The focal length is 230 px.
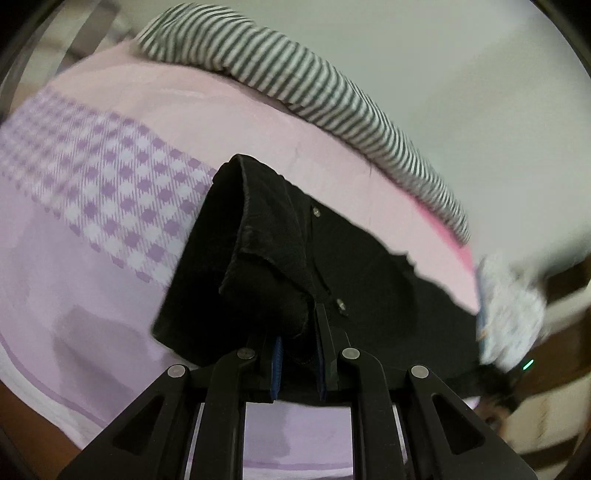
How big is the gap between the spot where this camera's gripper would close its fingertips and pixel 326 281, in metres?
0.107

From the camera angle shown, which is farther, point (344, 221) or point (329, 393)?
point (344, 221)

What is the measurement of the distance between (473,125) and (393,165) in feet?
1.074

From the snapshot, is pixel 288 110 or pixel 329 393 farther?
pixel 288 110

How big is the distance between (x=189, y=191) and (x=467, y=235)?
0.785m

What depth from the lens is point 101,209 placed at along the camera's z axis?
0.147 metres

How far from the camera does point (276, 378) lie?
0.230 feet

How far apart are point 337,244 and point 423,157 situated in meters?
0.416

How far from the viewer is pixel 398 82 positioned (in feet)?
1.287

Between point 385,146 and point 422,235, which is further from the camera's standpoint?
point 422,235

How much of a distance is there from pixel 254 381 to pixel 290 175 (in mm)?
267

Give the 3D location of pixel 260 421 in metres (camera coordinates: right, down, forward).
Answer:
(-0.031, 0.148, 0.153)

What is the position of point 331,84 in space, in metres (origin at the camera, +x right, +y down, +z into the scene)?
(0.057, -0.272, 0.301)

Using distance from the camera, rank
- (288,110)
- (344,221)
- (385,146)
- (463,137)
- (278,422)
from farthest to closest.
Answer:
(463,137), (385,146), (288,110), (344,221), (278,422)

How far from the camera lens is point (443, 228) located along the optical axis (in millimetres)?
580

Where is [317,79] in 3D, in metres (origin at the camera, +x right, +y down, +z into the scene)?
(0.033, -0.273, 0.291)

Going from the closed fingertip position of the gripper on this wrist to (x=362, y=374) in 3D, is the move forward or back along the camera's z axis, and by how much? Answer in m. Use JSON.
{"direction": "back", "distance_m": 0.066}

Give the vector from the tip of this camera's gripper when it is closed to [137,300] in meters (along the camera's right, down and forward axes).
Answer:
(-0.126, 0.006, 0.016)

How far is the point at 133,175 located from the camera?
0.574ft

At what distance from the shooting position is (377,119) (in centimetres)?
35.2

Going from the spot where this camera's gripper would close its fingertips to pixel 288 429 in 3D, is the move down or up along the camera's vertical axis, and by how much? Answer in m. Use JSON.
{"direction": "down", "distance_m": 0.130}

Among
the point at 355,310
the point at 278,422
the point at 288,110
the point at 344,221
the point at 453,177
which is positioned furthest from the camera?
the point at 453,177

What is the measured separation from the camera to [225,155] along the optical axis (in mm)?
245

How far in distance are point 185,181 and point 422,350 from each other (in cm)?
38.9

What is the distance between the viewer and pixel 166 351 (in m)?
0.143

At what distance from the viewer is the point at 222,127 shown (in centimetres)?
25.7

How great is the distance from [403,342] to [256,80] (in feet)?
1.460
